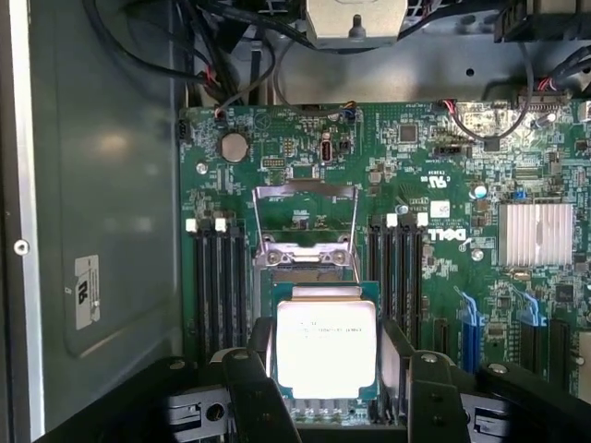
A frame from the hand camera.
Q: Kindly provide the distance between the green motherboard at (443, 157) and the finned heatsink at (536, 235).
A: 80 mm B: 131 mm C: 48 mm
A: A
Q: To pick up the finned heatsink at (536, 235), how wide is it across?
A: 10 mm B: 46 mm C: 22 mm D: 5 mm
A: B
